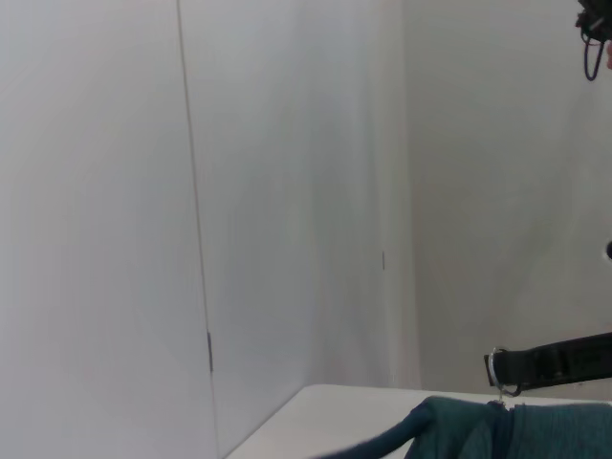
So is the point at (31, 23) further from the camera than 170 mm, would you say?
Yes
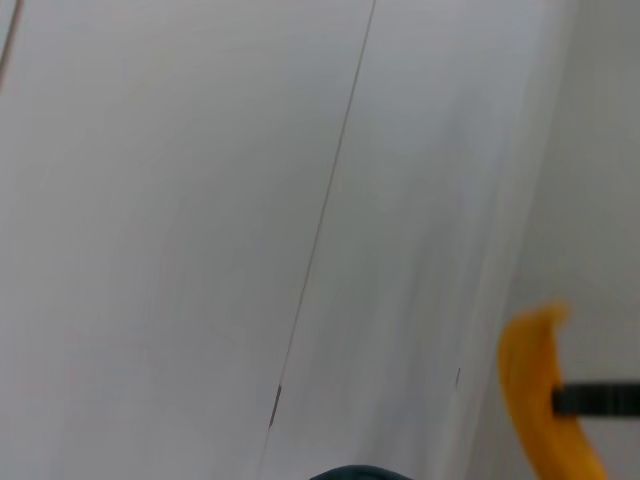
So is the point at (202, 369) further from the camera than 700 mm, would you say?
No
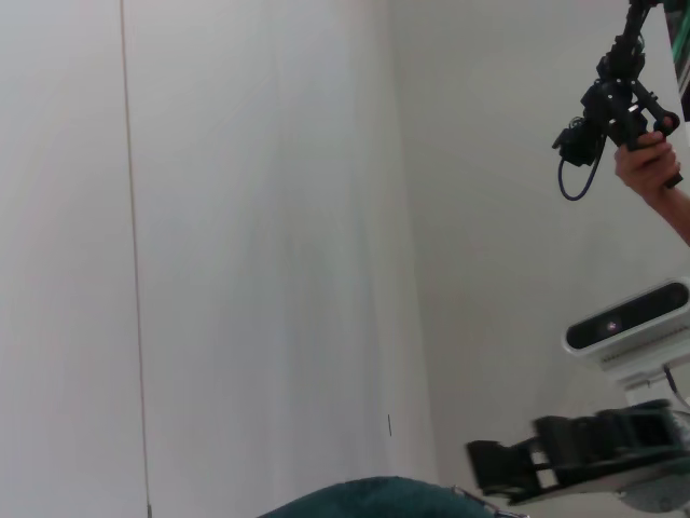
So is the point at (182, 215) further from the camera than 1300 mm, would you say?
No
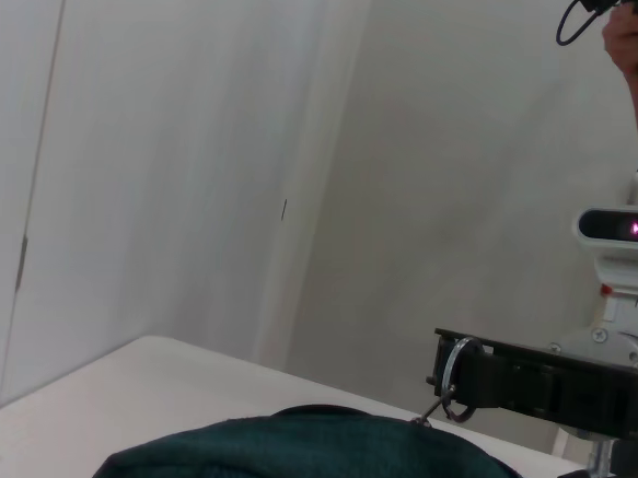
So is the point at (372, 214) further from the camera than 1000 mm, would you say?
Yes
